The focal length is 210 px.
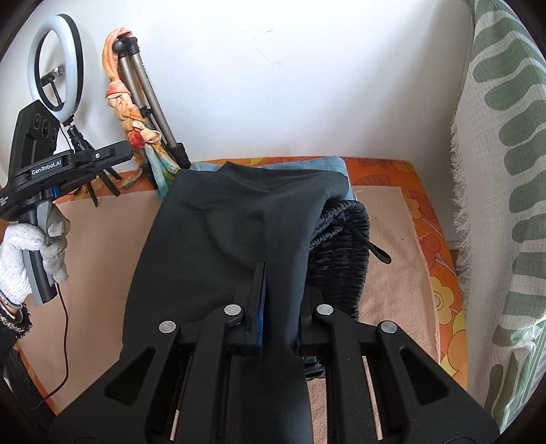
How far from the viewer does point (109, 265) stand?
0.911ft

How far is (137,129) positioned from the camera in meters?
0.259

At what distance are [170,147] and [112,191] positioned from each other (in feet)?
0.688

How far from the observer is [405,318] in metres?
0.189

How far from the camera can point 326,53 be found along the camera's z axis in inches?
9.48

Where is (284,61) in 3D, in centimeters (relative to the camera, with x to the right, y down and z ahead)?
(1.6, -23.7, 26.0)

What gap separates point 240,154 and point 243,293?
0.361 metres

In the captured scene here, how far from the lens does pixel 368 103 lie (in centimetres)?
29.5

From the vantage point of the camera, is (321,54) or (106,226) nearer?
(321,54)

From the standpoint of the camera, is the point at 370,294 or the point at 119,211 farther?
the point at 119,211

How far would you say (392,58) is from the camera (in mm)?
222

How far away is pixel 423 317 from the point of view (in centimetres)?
18.4

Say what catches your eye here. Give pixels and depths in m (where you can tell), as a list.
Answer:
- beige blanket (99, 239): 0.320 m
- ring light (56, 65)
- orange flowered sheet (427, 212): 0.281 m
- folded black pants (232, 232)
- green-striped pillow (505, 171)
- gathered waistband (341, 236)

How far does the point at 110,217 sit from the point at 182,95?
0.971 ft

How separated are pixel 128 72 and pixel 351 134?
0.402m

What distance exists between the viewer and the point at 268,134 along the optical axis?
0.367 metres

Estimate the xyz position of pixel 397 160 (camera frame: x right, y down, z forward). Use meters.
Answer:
(0.253, -0.115, 0.370)

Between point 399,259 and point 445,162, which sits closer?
point 399,259
